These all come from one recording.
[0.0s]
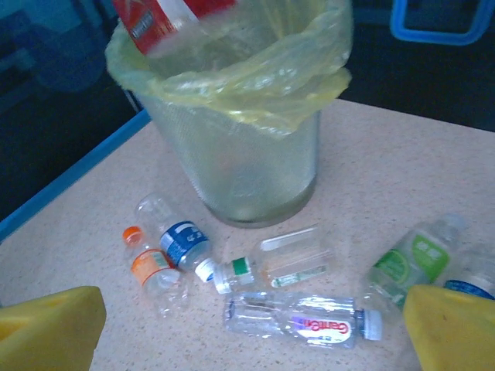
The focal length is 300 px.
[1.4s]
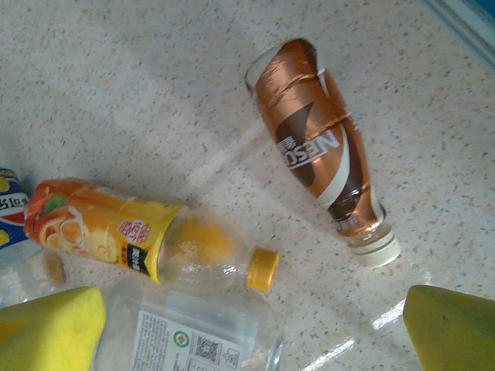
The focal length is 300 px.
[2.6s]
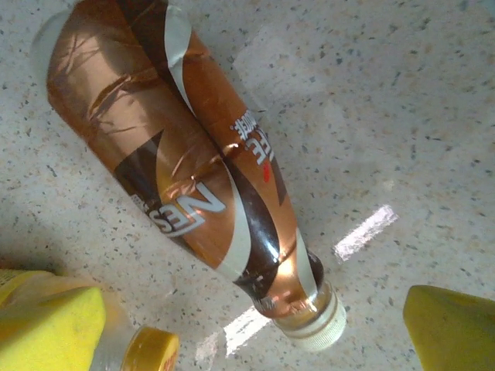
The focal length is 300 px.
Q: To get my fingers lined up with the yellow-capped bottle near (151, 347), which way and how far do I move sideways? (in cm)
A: left by 4.9
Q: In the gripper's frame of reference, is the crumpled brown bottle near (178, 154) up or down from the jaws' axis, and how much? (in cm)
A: up by 3.9
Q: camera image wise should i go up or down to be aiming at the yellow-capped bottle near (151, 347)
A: down
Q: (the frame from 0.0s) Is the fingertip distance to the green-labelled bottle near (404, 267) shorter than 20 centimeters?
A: no
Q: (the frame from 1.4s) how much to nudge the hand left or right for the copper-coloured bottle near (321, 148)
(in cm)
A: right by 4.4
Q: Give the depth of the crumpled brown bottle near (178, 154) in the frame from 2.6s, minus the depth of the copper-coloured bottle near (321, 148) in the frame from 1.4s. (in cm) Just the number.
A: -9.6
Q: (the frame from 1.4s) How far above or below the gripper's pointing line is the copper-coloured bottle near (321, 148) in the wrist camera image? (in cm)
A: up by 1.0
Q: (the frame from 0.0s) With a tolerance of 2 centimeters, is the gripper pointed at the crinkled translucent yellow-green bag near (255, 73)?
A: no
